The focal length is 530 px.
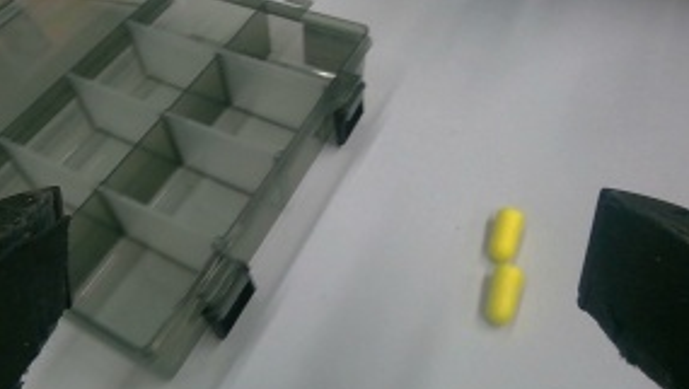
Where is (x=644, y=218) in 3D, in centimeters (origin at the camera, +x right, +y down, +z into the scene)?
(4.3, 0.3, 8.3)

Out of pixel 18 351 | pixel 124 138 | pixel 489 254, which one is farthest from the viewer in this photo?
pixel 124 138

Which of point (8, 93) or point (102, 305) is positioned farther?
point (8, 93)

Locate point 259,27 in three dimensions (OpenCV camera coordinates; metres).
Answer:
(-0.049, -0.096, 0.293)

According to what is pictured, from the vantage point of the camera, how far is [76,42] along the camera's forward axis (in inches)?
12.65

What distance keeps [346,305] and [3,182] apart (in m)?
0.180

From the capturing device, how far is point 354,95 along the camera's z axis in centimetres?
26.7

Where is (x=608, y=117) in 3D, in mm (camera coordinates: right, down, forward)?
(143, -43, 305)

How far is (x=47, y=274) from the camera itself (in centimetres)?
7.3

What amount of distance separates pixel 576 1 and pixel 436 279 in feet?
0.766

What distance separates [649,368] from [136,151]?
0.683 feet

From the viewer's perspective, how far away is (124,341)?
0.177 meters

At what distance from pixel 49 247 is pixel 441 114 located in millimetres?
254

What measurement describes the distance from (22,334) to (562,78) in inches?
12.52

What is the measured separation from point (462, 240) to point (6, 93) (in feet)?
0.917

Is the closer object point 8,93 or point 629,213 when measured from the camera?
point 629,213

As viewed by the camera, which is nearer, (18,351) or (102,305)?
(18,351)

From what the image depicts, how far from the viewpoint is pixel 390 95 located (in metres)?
0.310

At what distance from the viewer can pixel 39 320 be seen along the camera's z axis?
0.235 ft

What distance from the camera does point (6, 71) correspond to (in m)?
0.309

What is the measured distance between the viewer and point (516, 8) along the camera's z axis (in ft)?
1.177

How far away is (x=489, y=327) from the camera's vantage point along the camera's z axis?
23.4cm

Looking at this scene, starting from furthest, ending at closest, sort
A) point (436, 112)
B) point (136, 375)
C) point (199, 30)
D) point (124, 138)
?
point (199, 30), point (436, 112), point (124, 138), point (136, 375)
